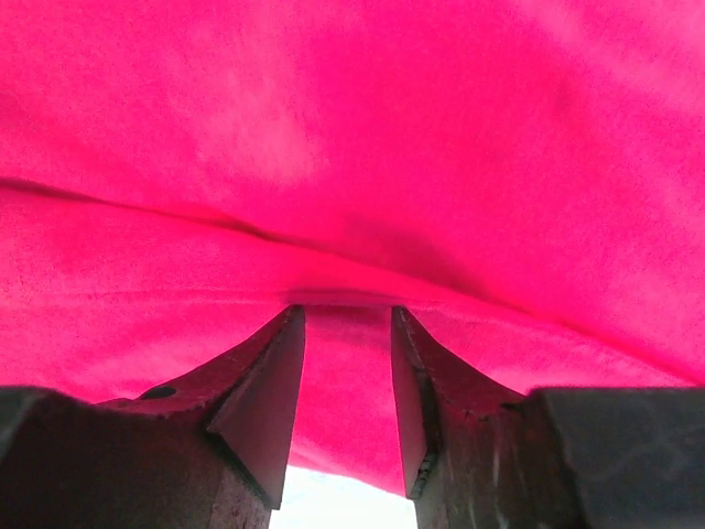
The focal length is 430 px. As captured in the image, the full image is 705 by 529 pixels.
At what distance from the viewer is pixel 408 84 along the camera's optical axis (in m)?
0.131

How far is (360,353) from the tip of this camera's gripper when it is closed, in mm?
28

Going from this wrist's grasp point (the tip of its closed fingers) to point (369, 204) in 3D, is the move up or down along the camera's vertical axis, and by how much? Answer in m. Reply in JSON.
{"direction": "up", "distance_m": 0.038}

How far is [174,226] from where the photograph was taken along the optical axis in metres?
0.152

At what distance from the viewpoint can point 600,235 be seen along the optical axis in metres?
0.149

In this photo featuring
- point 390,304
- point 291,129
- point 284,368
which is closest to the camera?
point 284,368

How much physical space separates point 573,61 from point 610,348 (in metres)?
0.110

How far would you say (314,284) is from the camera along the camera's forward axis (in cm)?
15.3

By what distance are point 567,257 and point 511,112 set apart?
0.181ft

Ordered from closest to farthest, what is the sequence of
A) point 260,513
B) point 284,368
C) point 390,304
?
point 260,513
point 284,368
point 390,304

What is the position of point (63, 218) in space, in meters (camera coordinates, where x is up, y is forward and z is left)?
(0.015, 0.150, 0.104)

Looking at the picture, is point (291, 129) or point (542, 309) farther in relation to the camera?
point (542, 309)

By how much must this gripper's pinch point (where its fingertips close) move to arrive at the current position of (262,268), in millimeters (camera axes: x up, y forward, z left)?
(16, 1, 29)

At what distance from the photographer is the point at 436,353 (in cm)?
9.9

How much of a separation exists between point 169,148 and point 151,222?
2.8 centimetres

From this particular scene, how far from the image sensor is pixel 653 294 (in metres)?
0.158

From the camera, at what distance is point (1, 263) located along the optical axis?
151mm

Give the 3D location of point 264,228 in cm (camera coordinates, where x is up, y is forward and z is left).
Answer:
(1.2, 15.3, 3.4)

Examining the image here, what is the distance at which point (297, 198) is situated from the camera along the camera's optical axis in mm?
146

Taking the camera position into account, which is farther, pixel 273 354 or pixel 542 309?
pixel 542 309

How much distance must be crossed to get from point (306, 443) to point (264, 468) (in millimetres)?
103

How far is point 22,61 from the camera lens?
0.127 m

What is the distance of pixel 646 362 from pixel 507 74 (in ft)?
0.421

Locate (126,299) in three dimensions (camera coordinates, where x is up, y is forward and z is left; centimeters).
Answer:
(-1.3, 15.6, 8.5)

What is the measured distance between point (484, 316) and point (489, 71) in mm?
85

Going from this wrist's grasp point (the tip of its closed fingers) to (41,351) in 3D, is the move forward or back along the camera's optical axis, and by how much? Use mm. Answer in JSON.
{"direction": "forward", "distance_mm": 23}

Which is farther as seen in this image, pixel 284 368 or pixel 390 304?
pixel 390 304
